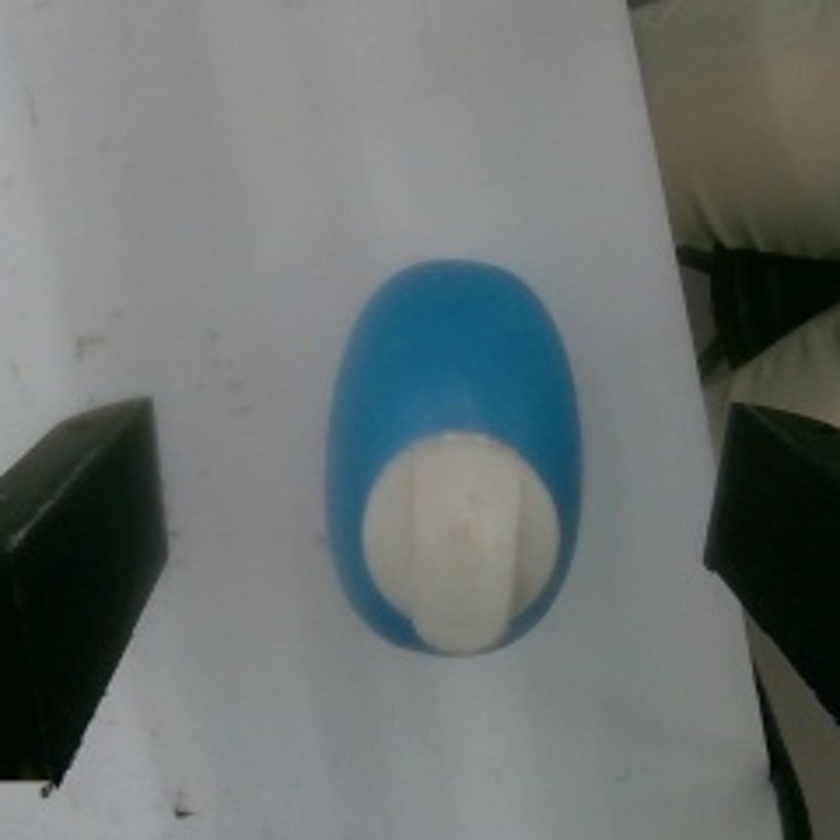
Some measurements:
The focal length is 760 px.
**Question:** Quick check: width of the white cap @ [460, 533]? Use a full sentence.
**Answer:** To grasp the white cap @ [460, 533], the gripper must open about 3.4 cm.

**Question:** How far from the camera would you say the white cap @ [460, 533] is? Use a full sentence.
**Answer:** The range from the camera to the white cap @ [460, 533] is 12.5 cm.

